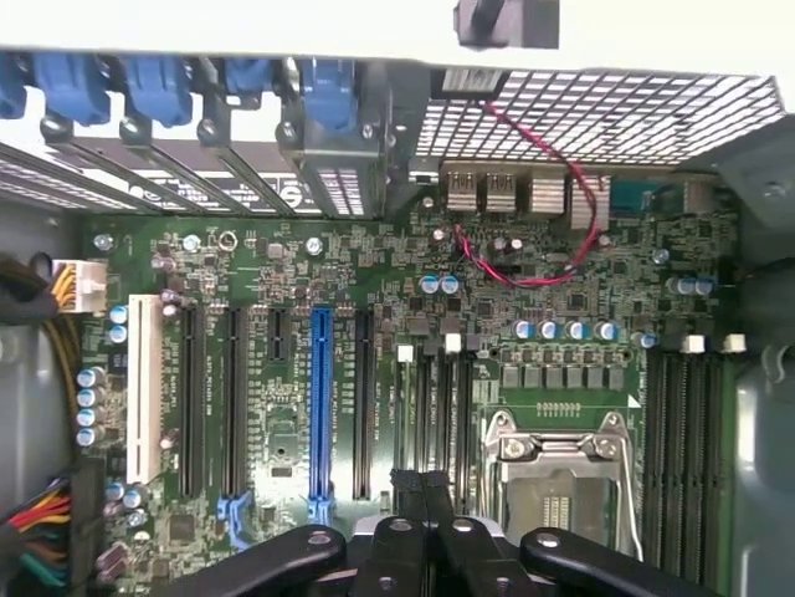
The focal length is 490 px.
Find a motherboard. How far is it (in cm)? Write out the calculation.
Position in the image: (275, 363)
Edges: (80, 390), (729, 383)
Size in the image = √((729 - 80)² + (390 - 383)²) = 649 px
Actual size ≈ 31.7 cm
Distance = focal length × actual size / size in the image = 490 × 31.7 / 649 = 23.9 cm
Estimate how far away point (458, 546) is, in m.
0.093
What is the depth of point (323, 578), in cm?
8.7
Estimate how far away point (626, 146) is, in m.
0.183
